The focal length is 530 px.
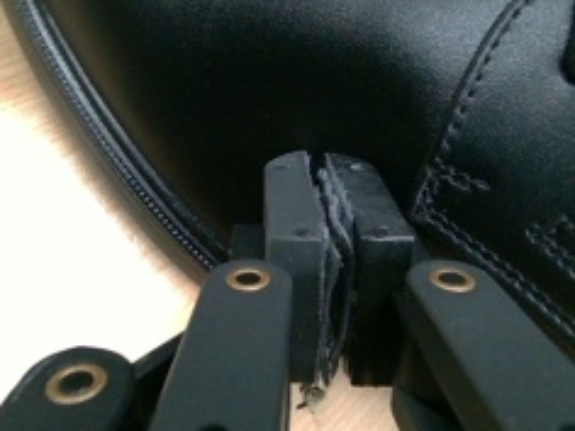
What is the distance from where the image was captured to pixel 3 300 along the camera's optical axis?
0.381 ft

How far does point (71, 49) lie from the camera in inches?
4.35

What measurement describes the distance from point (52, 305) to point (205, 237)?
4.0 centimetres

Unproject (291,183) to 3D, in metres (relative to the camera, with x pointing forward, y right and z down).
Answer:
(0.094, 0.001, -0.006)

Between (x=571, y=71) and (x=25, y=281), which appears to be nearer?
(x=571, y=71)

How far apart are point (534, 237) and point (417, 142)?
0.027 m

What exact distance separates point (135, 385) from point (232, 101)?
6.1 centimetres

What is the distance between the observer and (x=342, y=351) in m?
0.091

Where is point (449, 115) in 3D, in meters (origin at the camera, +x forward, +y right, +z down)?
(0.096, 0.029, -0.018)

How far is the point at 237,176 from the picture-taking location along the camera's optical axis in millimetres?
110

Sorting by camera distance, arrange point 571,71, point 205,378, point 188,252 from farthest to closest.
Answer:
point 188,252
point 571,71
point 205,378

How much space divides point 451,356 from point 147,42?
78 millimetres

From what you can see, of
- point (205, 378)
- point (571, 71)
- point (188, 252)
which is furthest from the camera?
point (188, 252)

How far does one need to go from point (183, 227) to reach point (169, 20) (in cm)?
4.2

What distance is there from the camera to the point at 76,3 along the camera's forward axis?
0.343ft

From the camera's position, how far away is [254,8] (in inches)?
3.84

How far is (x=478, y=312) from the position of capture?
0.222ft

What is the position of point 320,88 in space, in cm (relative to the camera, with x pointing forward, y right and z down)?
(10.0, 0.6, -2.4)

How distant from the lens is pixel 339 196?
0.309 feet

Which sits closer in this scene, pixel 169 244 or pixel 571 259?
pixel 571 259

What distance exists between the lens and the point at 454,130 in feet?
0.314

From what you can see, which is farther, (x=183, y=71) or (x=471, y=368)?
(x=183, y=71)

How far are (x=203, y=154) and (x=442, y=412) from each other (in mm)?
65
